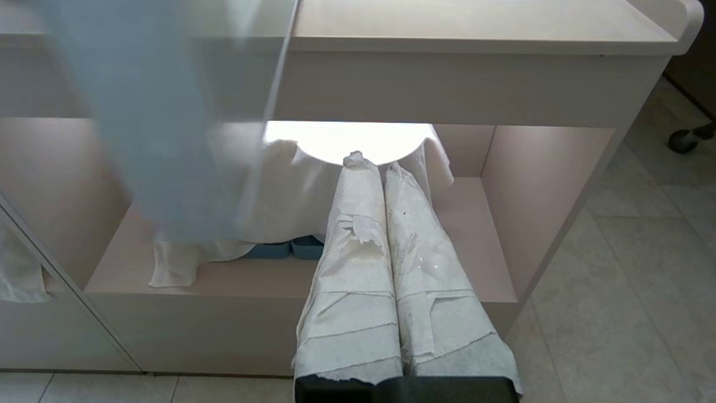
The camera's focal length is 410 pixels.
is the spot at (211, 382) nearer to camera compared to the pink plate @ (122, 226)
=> No pink plate in view
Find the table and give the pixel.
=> (445, 14)
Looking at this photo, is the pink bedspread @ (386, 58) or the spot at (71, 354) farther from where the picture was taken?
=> Not in view
